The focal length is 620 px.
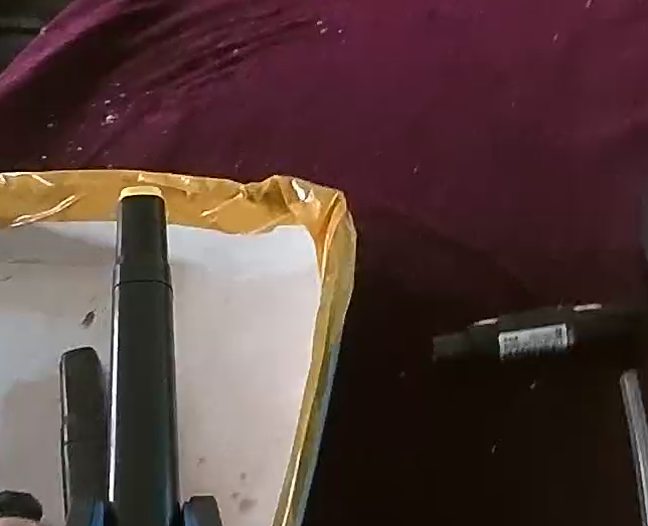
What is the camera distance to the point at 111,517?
10.3cm

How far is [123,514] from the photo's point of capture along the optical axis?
0.339ft

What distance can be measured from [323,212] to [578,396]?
0.297ft

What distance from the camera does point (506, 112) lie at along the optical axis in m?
0.261

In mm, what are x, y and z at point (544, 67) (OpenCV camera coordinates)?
(113, -96, 283)

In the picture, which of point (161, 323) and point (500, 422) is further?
point (500, 422)

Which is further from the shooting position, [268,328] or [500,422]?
[268,328]

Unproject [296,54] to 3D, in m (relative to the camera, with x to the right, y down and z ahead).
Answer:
(-0.009, -0.109, 0.315)

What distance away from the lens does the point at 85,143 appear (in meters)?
0.286

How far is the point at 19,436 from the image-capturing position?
171mm

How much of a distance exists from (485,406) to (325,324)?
5.6cm

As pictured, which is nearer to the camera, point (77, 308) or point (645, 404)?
point (645, 404)

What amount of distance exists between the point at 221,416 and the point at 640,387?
127 millimetres

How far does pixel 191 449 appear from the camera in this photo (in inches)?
6.54

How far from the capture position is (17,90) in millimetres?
313

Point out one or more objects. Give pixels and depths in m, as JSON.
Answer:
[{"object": "black marker", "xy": [142, 465], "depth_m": 0.111}, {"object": "maroon-covered desk", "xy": [470, 102], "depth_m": 0.268}]

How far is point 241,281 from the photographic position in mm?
204

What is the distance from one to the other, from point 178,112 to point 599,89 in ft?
0.670
